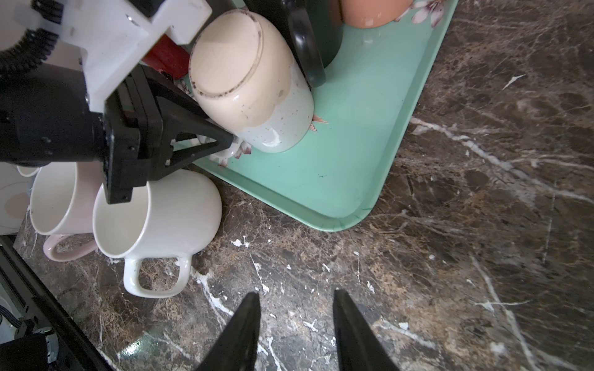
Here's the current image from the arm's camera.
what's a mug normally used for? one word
Drinking
So how far away from us is the pink mug @ (61,198) in this picture? In inches, please.
9.0 inches
Say the depth of the black mug @ (310,55). In inches, please.
6.3 inches
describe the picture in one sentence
A black robot gripper reaches over several mugs, some on a pale green tray and others on a dark brown marbled surface, with another pair of black fingertips at the bottom edge.
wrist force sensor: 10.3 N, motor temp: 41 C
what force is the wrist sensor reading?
The wrist force sensor reads 10.3 N.
need distance the black mug @ (310,55) to the surface at (486,99)
In inches, please.
6.1 inches
the surface at (393,209) vs the surface at (270,157), which is further away
The surface at (270,157)
